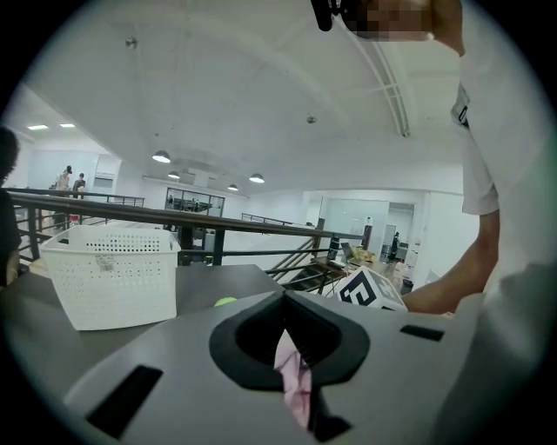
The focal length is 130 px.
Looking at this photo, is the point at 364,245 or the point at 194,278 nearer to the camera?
the point at 194,278

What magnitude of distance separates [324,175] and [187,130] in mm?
4394

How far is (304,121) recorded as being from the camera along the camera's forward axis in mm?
2670

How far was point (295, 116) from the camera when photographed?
8.446 ft

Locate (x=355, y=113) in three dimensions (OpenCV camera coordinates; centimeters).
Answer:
(158.5, -234.5, 204.6)

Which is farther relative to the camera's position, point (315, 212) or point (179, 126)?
point (315, 212)

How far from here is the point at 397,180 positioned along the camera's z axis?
2.125m

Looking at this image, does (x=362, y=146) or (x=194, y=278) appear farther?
(x=362, y=146)

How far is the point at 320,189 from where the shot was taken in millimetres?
3622

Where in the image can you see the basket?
(108, 279)

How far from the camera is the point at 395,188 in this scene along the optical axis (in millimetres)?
2157

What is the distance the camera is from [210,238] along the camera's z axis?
315.67 inches

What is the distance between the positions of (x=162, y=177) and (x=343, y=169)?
791.0cm

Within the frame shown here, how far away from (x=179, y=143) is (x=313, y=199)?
5711 mm

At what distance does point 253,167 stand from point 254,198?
6.157ft

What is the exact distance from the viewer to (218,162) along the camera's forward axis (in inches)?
201.09

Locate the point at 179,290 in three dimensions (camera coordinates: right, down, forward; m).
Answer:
(-0.373, 0.247, 0.387)

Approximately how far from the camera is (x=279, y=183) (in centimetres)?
496.7
